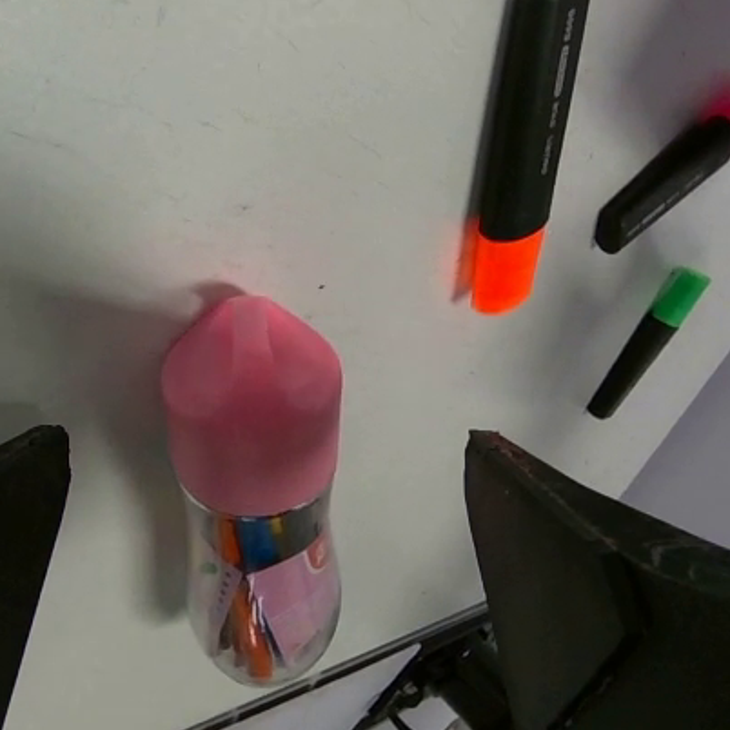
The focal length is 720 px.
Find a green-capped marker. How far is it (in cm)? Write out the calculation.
Location: (683, 287)
Edge pixels: (598, 416), (695, 271)
Size in pixels = √((695 - 598)² + (416 - 271)²) = 174 px
Physical size ≈ 10.4 cm
Depth = focal length × physical size / size in pixels = 720 × 10.4 / 174 = 43.0 cm
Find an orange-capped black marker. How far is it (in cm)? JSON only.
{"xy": [549, 6], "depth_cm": 17.9}
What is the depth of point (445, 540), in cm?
41.6
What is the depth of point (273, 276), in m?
0.184
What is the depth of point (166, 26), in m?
0.126
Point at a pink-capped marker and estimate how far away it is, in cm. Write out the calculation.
Location: (703, 149)
Edge pixels: (668, 144), (699, 182)
Size in pixels = √((699 - 668)² + (182 - 144)²) = 49 px
Physical size ≈ 2.1 cm
Depth = focal length × physical size / size in pixels = 720 × 2.1 / 49 = 30.9 cm
